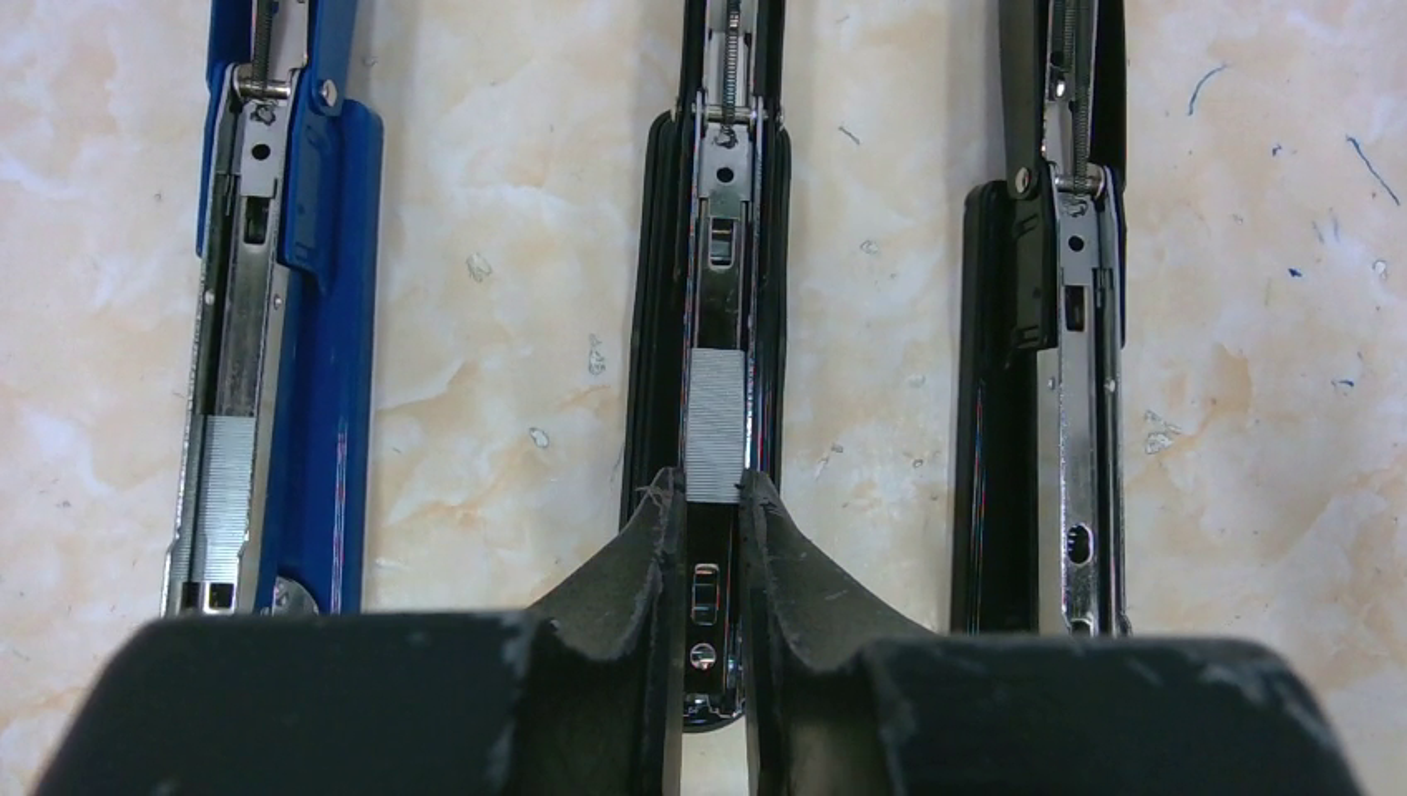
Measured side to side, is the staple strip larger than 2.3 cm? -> No
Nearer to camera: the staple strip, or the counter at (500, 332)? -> The staple strip
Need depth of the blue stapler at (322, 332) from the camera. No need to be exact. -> Approximately 17 cm
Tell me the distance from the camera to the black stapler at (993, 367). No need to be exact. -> Approximately 18 cm
